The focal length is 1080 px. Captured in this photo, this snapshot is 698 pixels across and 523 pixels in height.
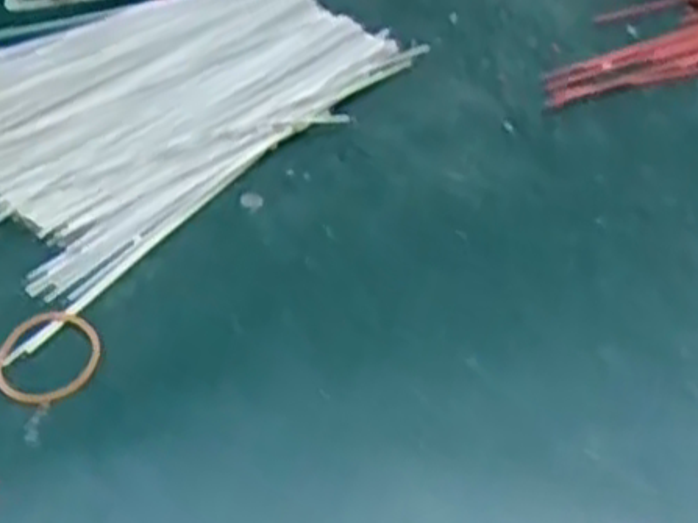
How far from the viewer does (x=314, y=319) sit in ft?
1.039

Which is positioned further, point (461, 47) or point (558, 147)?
point (461, 47)

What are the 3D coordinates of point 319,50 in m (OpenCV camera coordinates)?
(-0.011, -0.077, 0.391)

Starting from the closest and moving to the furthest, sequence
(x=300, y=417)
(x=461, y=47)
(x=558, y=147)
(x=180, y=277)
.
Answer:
(x=300, y=417)
(x=180, y=277)
(x=558, y=147)
(x=461, y=47)

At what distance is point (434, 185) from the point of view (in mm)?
356

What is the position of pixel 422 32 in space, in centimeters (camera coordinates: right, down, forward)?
(2.8, -8.9, 41.7)

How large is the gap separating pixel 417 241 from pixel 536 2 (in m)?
0.136

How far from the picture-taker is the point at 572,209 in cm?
34.4

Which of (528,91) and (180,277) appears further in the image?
(528,91)

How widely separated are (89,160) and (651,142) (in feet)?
0.618

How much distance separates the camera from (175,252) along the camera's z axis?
0.335 meters

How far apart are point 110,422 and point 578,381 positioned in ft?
0.422

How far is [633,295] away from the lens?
1.049 ft

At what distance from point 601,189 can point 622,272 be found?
3.5 centimetres

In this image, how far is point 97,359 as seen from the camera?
0.304 m

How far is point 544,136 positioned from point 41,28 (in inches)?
7.76

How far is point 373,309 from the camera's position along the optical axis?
0.317 meters

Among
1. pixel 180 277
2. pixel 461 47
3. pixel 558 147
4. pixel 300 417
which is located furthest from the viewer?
pixel 461 47

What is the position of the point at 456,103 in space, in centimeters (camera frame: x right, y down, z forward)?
(3.8, -5.6, 38.6)

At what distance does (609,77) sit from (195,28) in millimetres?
152

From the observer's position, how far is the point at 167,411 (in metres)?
0.295

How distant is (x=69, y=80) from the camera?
1.253ft

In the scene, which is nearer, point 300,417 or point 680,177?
point 300,417
